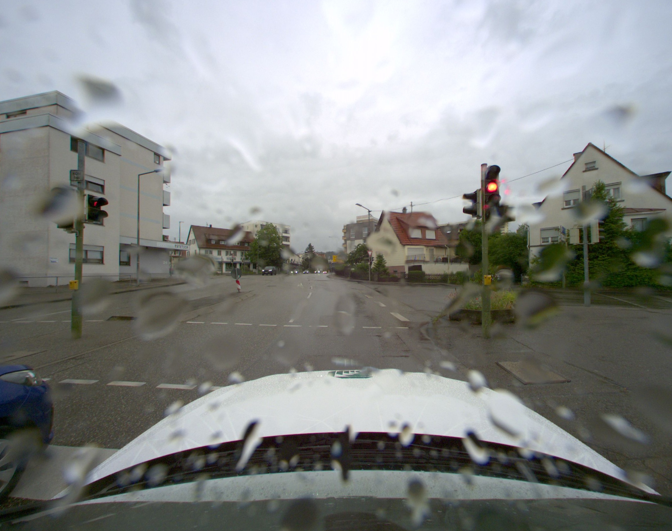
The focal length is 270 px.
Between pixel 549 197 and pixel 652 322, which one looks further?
pixel 549 197

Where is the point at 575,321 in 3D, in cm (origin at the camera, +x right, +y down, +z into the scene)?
(577, 134, 627)

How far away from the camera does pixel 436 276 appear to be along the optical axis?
1025 inches

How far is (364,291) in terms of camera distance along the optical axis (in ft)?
56.9

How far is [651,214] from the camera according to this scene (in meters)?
17.9

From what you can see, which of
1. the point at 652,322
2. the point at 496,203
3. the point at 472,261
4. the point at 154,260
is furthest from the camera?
the point at 472,261

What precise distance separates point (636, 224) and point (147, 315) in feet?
95.9

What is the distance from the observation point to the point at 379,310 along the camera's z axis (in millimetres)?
9644

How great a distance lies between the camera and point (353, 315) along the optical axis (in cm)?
870

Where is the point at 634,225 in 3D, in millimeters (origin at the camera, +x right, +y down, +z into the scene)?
(20179, -2642, 17506)

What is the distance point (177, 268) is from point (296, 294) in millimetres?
65075

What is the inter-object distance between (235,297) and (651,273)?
24.3m

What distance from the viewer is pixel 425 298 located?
43.7ft

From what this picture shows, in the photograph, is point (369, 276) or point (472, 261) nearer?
point (369, 276)

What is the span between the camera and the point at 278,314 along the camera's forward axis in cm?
907

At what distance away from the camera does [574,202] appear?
69.0ft

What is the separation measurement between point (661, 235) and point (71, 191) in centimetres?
2816

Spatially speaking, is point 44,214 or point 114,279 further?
point 114,279

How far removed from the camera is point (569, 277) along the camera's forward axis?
18.8 metres

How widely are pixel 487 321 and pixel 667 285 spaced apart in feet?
65.0

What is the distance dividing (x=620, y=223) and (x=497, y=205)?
64.7 feet

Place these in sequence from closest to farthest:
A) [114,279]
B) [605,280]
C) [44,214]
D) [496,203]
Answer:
[496,203] < [605,280] < [44,214] < [114,279]

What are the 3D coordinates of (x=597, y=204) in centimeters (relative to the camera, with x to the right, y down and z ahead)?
(1831, -422, 1825)
